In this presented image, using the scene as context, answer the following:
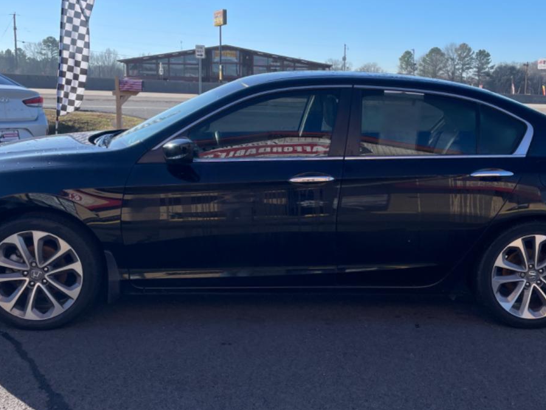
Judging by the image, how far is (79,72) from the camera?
12.1 metres

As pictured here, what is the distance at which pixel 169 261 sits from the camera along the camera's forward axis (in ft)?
12.7

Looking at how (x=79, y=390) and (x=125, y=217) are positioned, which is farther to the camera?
(x=125, y=217)

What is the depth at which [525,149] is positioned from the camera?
4.01m

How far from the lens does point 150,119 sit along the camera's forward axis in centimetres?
461

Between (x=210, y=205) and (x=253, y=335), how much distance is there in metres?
0.83

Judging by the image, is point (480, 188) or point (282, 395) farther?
point (480, 188)

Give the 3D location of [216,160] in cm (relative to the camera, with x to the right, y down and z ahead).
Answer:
(-34, -27, 385)

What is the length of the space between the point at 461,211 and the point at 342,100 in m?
1.03

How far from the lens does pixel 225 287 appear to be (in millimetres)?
3916

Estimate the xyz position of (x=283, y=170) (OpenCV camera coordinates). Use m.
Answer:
(0.07, -0.21, 3.82)

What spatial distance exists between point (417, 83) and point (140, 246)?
2.05 metres

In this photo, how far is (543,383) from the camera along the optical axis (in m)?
3.34

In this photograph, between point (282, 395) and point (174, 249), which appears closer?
point (282, 395)

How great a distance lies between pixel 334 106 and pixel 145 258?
1499mm

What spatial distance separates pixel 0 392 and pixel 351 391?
1740 mm

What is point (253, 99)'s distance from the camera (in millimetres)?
3966

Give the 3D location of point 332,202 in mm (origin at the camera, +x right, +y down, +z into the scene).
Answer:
(365, -17, 3837)

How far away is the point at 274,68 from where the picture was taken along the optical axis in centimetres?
4653

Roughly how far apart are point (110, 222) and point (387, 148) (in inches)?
69.2

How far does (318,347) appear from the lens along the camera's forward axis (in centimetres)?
372
